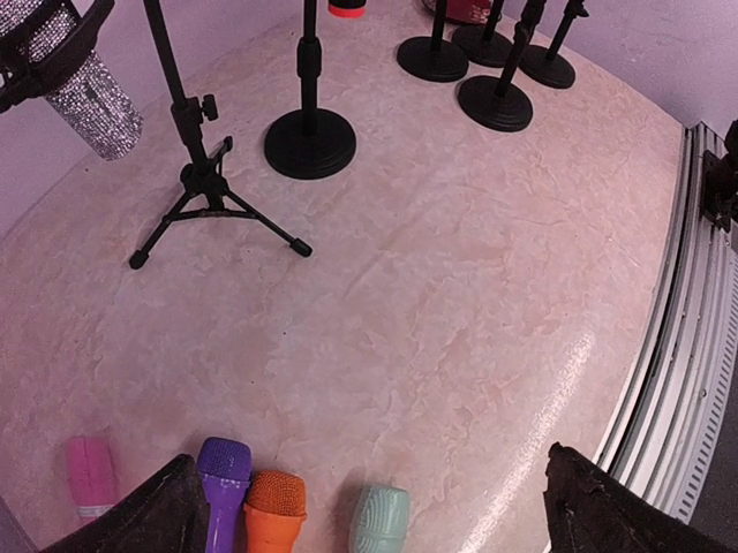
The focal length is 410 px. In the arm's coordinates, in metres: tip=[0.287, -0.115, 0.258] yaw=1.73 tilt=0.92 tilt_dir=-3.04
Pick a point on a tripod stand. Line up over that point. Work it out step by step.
Tripod stand: at (201, 177)
Where the gripper would land: (352, 471)
Gap right in the image: about -0.142 m
Gap up in the image: about 0.241 m
Image right, in the arm's axes = (cos(yaw), sin(yaw)) = (cos(1.73), sin(1.73)) = (-0.159, 0.987)
Image up, in the arm's axes = (-sin(yaw), cos(yaw)) = (-0.987, -0.159)
Move = gap right * image right + gap up * image up = -0.142 * (-0.159, 0.987) + 0.241 * (-0.987, -0.159) = (-0.215, -0.178) m
Target = tip + move = (0.287, -0.115) + (-0.215, -0.178) = (0.072, -0.293) m
Distance to move = sqrt((-0.215)^2 + (-0.178)^2) = 0.279 m
Lined up before the move (within 0.02 m)? 0.279 >= 0.02, so no
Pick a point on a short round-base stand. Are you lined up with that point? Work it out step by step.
Short round-base stand: at (295, 154)
Where the gripper would land: (352, 471)
Gap right in the image: about -0.066 m
Gap up in the image: about 0.328 m
Image right, in the arm's axes = (cos(yaw), sin(yaw)) = (cos(1.73), sin(1.73)) = (-0.159, 0.987)
Image up, in the arm's axes = (-sin(yaw), cos(yaw)) = (-0.987, -0.159)
Move = gap right * image right + gap up * image up = -0.066 * (-0.159, 0.987) + 0.328 * (-0.987, -0.159) = (-0.313, -0.117) m
Target = tip + move = (0.287, -0.115) + (-0.313, -0.117) = (-0.026, -0.232) m
Distance to move = sqrt((-0.313)^2 + (-0.117)^2) = 0.334 m
Lined up (within 0.02 m)? 0.334 >= 0.02, so no
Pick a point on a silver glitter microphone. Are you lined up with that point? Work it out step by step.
Silver glitter microphone: at (90, 100)
Where the gripper would land: (352, 471)
Gap right in the image: about -0.150 m
Gap up in the image: about 0.168 m
Image right, in the arm's axes = (cos(yaw), sin(yaw)) = (cos(1.73), sin(1.73)) = (-0.159, 0.987)
Image up, in the arm's axes = (-sin(yaw), cos(yaw)) = (-0.987, -0.159)
Move = gap right * image right + gap up * image up = -0.150 * (-0.159, 0.987) + 0.168 * (-0.987, -0.159) = (-0.142, -0.175) m
Target = tip + move = (0.287, -0.115) + (-0.142, -0.175) = (0.145, -0.290) m
Distance to move = sqrt((-0.142)^2 + (-0.175)^2) = 0.225 m
Lined up (within 0.02 m)? 0.225 >= 0.02, so no
